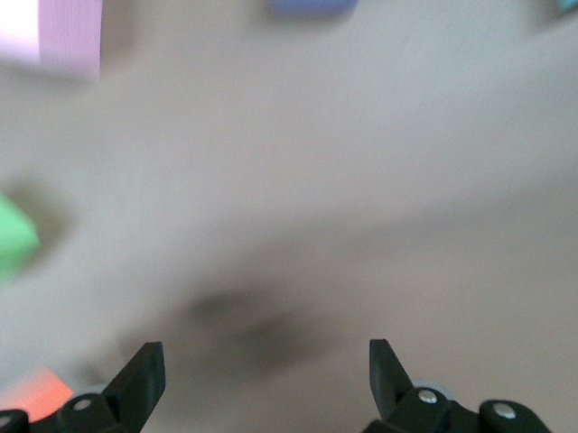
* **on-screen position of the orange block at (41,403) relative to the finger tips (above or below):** below
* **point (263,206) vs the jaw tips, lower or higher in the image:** higher
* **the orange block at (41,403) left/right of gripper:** left
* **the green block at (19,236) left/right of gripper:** left
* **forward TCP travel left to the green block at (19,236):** 14.8 centimeters
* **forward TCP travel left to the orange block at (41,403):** 16.7 centimeters
